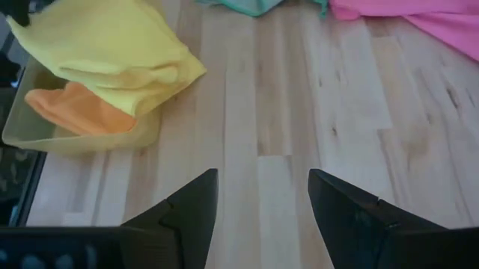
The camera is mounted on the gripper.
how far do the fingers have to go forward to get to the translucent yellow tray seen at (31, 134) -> Along the gripper's pointing direction, the translucent yellow tray lies ahead of the fingertips by 21.7 centimetres.
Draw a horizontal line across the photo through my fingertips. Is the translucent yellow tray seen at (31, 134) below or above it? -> The translucent yellow tray seen at (31, 134) appears above the fingertips in the photo.
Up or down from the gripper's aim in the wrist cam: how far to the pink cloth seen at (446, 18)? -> In the wrist camera image, the vertical offset of the pink cloth from the gripper's pointing line is 9.2 centimetres up.
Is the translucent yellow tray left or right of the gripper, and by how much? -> The off-center distance of the translucent yellow tray from the gripper centerline is 30.3 centimetres left.
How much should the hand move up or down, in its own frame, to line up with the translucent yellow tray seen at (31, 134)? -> The gripper's vertical error to the translucent yellow tray seen at (31, 134), expressed in its own frame, is 5.9 centimetres down.
